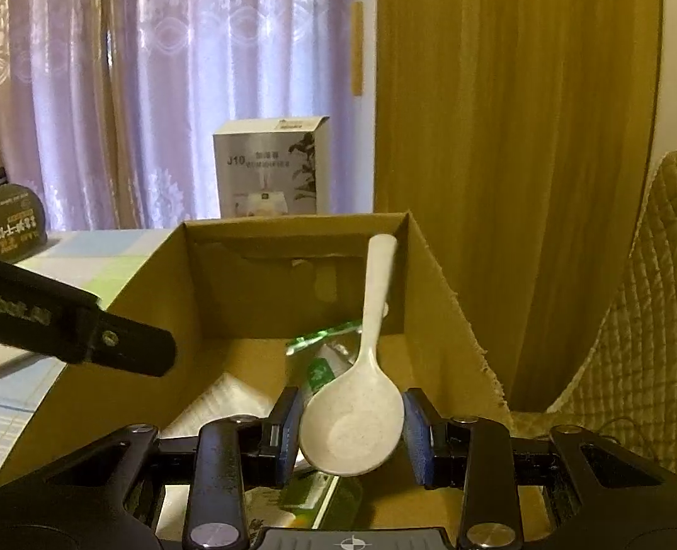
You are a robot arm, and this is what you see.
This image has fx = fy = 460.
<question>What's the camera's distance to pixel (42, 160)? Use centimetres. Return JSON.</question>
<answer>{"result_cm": 149.9}</answer>
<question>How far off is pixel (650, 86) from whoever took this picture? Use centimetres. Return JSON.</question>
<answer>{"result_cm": 64.4}</answer>
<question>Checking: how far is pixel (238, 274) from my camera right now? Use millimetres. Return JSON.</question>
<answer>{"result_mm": 438}</answer>
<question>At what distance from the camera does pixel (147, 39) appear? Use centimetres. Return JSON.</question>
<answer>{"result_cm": 134.6}</answer>
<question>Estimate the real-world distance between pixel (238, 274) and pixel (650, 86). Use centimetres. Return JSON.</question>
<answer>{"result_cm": 74.6}</answer>
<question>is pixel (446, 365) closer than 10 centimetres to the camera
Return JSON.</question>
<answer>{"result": false}</answer>
